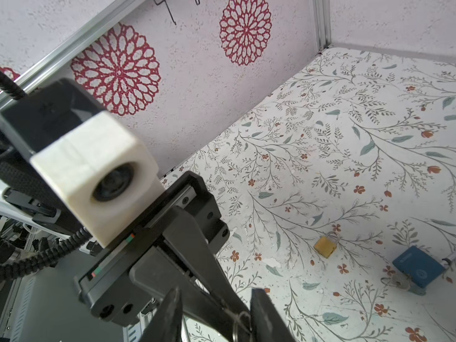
**Question:** Supposing the image were spun a quarter turn four times, would the blue padlock near column 419, row 266 lie to the left or right of the smaller brass padlock near column 326, row 245?
**Answer:** Right

**Question:** If I drag the smaller brass padlock near column 326, row 245 straight toward the blue padlock near column 419, row 266, which way does it move in the image, left or right?
**Answer:** Right

